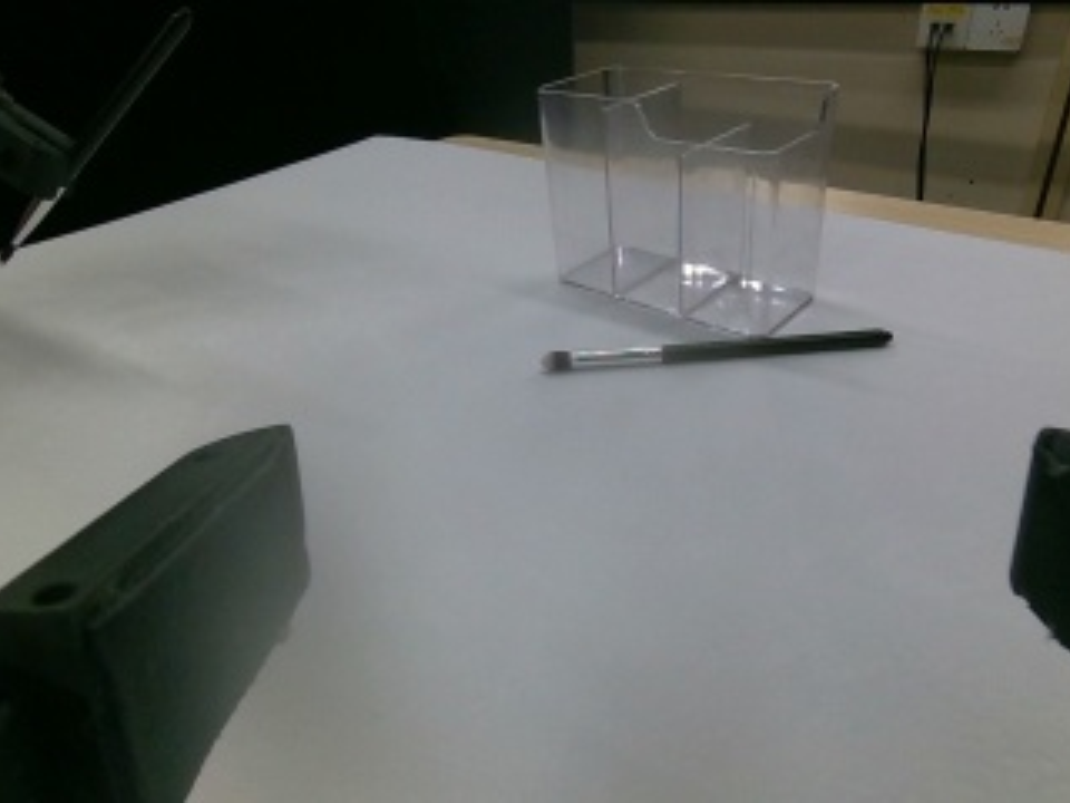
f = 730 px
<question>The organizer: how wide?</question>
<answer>0.133 m.</answer>
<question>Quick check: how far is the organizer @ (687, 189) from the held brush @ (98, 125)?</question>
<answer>0.257 m.</answer>
